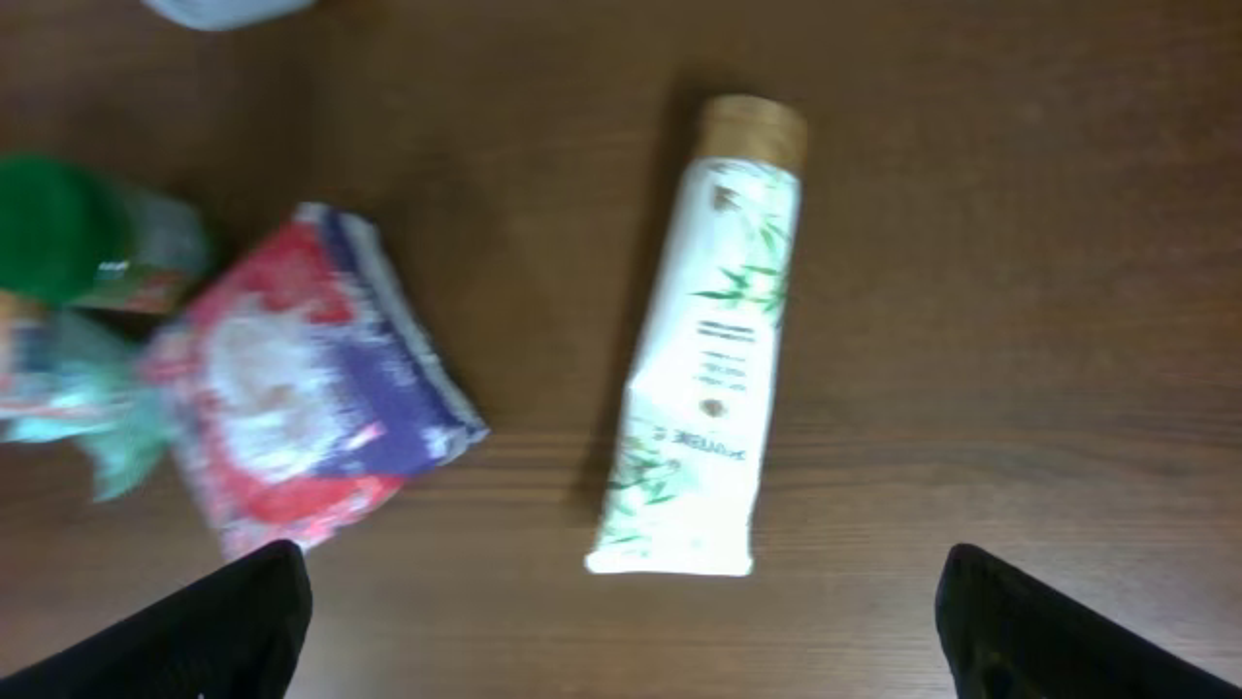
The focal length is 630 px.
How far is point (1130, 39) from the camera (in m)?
0.275
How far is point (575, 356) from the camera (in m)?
0.316
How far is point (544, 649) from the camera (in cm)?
31.2
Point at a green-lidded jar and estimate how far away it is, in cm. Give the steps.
Pixel: (101, 241)
Endpoints: (95, 308), (107, 180)
Size in pixels = √((107 - 95)² + (308 - 180)²) = 129 px
Actual size ≈ 6.2 cm
Depth = focal length × actual size / size in pixels = 630 × 6.2 / 129 = 30.3 cm
